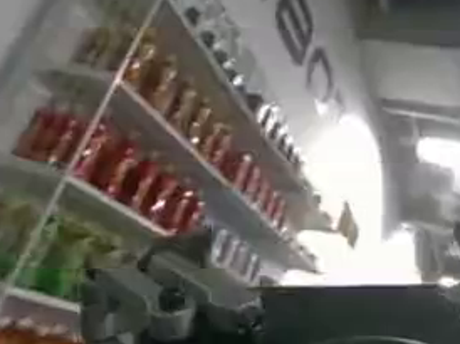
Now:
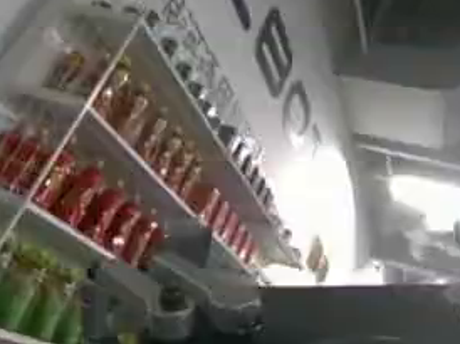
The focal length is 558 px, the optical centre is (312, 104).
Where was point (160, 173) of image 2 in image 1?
[191, 143]
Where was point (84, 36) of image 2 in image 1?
[109, 10]
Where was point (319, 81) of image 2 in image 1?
[341, 46]
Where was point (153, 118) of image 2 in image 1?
[181, 89]
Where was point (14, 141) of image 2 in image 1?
[49, 117]
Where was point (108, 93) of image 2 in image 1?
[136, 65]
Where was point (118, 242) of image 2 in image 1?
[156, 210]
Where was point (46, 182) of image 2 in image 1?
[84, 153]
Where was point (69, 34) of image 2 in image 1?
[94, 9]
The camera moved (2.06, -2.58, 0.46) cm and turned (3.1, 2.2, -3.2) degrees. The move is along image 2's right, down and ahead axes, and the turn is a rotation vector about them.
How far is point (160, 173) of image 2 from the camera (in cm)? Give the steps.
Same point in image 1: (191, 143)
Lens distortion: small
Without the rotation = (191, 143) rotated by (-3.1, -2.2, 3.2) degrees = (165, 166)
Parallax in y = 166 - 173 = -7 px, too small to triangulate
Depth ≈ 217.5 cm
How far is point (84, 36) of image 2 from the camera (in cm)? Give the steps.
Same point in image 1: (109, 10)
Lens distortion: small
Without the rotation = (109, 10) rotated by (-3.1, -2.2, 3.2) degrees = (91, 28)
Parallax in y = 28 - 36 = -8 px, too small to triangulate
Depth ≈ 185.2 cm
